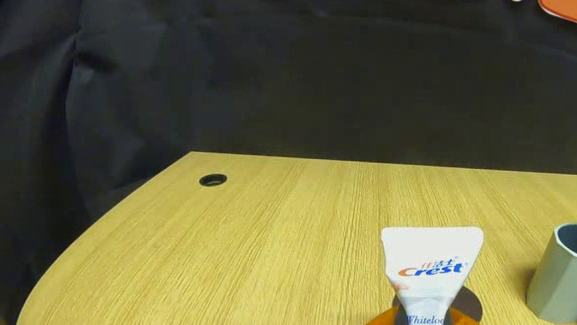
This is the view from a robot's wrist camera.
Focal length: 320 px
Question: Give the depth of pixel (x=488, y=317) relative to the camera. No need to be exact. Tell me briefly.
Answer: It's about 0.25 m away.

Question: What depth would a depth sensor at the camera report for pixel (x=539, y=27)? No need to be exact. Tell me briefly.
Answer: Roughly 0.40 m.

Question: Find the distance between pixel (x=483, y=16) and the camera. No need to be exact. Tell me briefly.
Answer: It's about 0.43 m away.

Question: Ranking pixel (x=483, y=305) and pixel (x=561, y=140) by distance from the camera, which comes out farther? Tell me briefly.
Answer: Pixel (x=561, y=140), it's more distant.

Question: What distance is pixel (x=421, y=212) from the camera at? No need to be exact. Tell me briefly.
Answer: Somewhere near 0.47 m.

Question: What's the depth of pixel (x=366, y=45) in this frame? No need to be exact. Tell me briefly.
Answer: Depth: 0.52 m.

